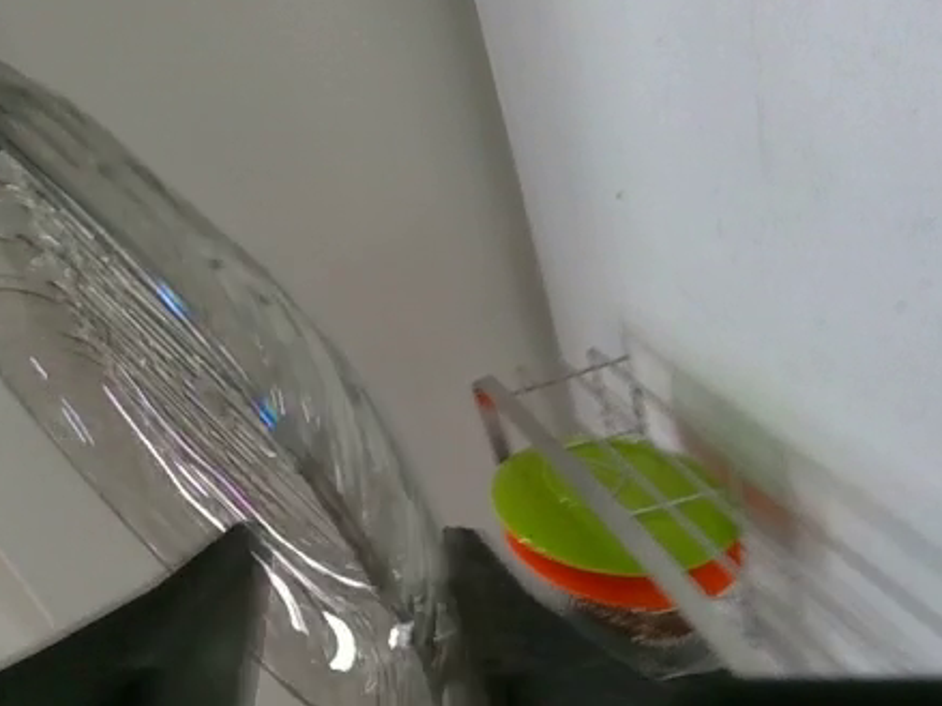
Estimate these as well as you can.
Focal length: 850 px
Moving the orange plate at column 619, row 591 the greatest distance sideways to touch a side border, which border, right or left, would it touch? Left.
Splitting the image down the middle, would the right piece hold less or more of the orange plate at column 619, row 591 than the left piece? More.
